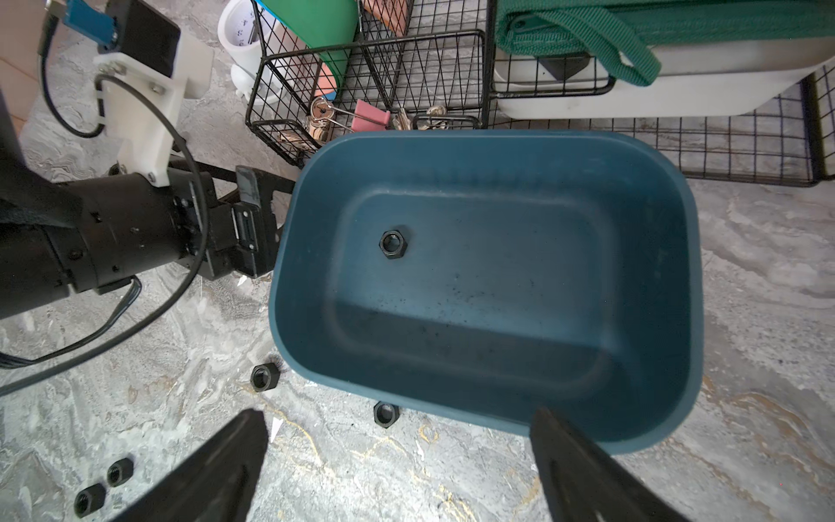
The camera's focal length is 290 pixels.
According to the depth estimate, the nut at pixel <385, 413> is 9 inches from the camera.
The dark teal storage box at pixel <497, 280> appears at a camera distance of 9 inches.
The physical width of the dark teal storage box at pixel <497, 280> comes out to 7 inches.
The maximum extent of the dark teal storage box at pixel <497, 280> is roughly 10 inches.
